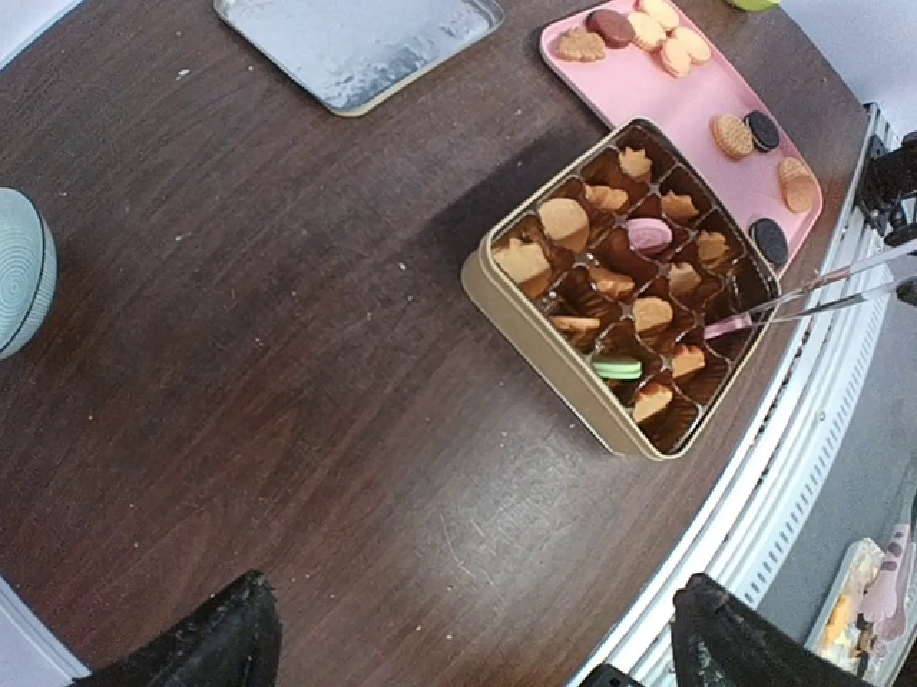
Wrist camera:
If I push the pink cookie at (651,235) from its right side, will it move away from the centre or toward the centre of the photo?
toward the centre

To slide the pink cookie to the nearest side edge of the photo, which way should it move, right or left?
right

